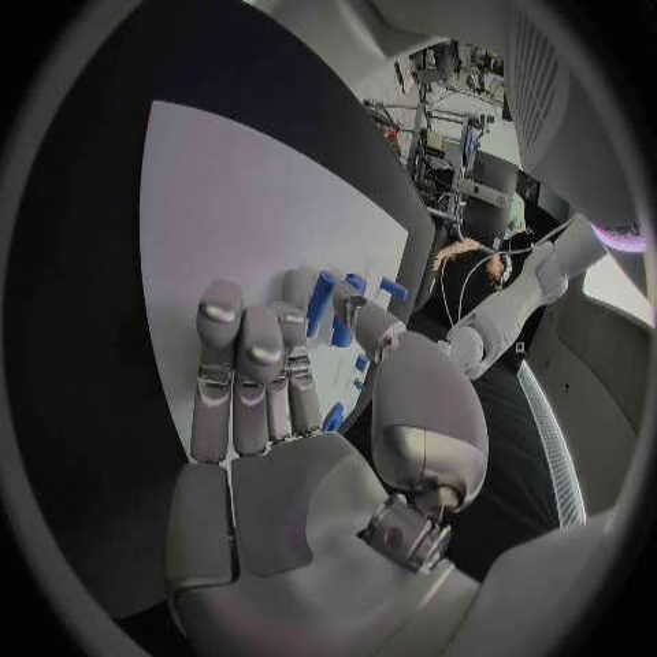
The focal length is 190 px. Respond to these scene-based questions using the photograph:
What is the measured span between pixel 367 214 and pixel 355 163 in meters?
0.053

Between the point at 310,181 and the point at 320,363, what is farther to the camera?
the point at 320,363

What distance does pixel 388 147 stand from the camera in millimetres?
176

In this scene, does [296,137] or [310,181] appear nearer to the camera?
[296,137]

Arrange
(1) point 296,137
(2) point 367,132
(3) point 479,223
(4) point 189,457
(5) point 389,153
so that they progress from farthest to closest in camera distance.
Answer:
(3) point 479,223 > (5) point 389,153 > (2) point 367,132 > (4) point 189,457 > (1) point 296,137

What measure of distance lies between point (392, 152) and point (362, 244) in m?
0.113

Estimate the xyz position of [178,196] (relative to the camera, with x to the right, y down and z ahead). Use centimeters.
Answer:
(-7.0, -5.0, 6.3)

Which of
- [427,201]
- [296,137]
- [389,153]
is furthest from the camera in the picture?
[427,201]

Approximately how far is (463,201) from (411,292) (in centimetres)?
100.1

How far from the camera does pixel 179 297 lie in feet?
0.266

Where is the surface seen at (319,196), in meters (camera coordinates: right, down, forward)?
(-0.003, -0.083, 0.132)

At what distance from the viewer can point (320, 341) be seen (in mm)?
212

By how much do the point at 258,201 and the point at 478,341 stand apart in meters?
0.461

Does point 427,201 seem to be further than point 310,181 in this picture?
Yes

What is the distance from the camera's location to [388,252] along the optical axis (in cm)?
27.0

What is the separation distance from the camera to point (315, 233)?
143 millimetres

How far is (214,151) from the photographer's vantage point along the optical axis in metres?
0.067

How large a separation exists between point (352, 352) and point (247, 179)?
0.827ft

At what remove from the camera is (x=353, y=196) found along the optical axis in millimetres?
163

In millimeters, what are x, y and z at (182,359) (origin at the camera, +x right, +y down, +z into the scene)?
(-87, 16, 93)

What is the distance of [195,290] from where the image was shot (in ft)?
0.285

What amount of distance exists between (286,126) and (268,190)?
0.123 feet

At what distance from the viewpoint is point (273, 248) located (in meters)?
0.119
